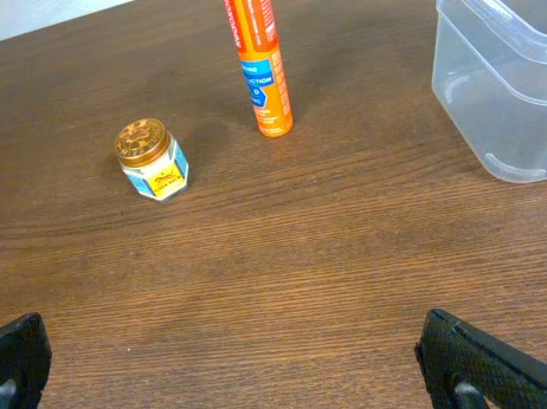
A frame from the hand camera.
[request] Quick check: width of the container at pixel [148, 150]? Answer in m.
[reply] Something like 0.04m.
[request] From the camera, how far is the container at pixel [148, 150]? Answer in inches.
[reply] Maybe 10in.
